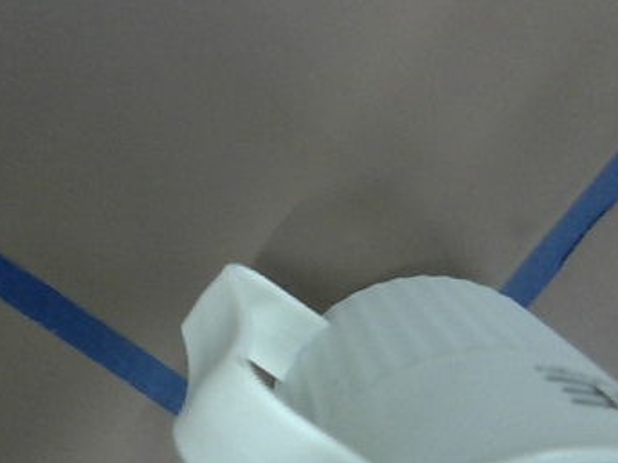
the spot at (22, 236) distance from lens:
20 centimetres
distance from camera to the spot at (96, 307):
21 centimetres
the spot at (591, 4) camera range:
22 centimetres
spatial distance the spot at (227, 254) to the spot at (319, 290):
3 centimetres
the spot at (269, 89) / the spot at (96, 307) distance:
7 centimetres
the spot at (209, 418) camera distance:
14 centimetres
